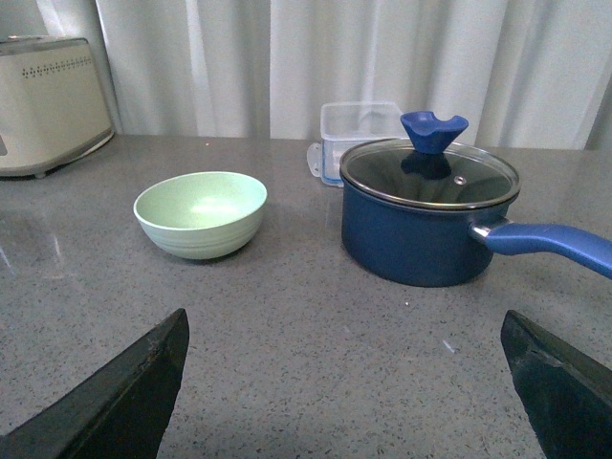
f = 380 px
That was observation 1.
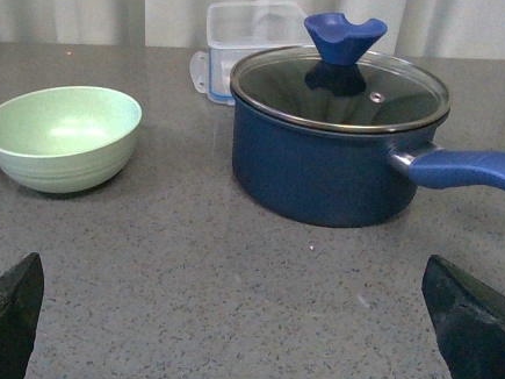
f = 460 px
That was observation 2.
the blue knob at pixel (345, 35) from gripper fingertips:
28.6cm
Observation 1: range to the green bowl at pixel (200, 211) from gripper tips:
36.9cm
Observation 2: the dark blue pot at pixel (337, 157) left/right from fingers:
9.4cm to the right
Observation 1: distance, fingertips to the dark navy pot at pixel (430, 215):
23.1cm
